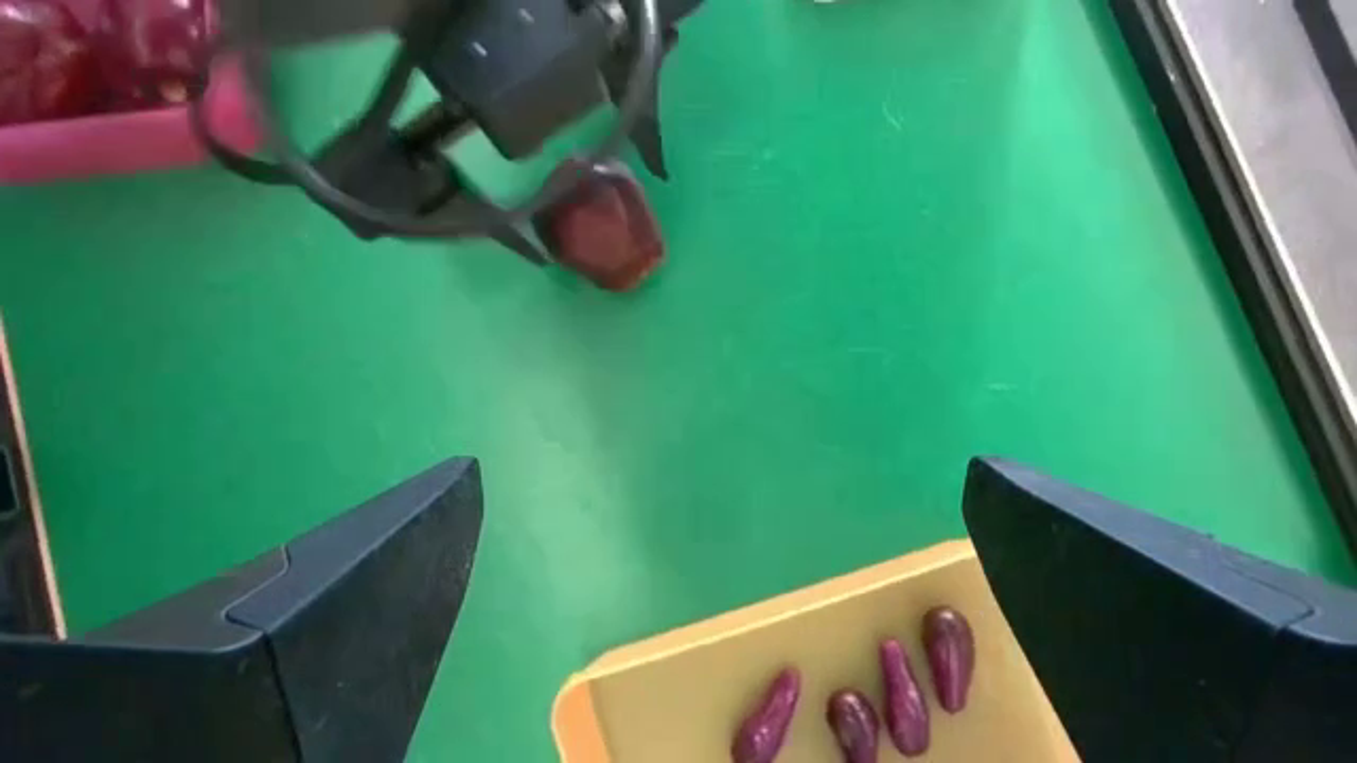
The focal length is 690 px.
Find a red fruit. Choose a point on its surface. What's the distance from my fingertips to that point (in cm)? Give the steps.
Where the fingertips would meet: pixel (746, 501), depth ≈ 10.9 cm
Red fruit: pixel (153, 32), depth ≈ 38.6 cm
Ahead = object depth - fingertip depth = 38.6 - 10.9 = 27.7 cm
Right of the fingertips ≈ -30.8 cm
Down from the fingertips ≈ -21.7 cm
Total distance = √(ahead² + right² + down²) = √(27.7² + (-30.8)² + (-21.7)²) = 46.8 cm
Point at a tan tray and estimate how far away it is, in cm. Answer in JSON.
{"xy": [651, 708], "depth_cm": 38.3}
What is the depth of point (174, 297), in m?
0.410
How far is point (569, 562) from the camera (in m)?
0.395
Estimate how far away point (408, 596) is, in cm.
8.2
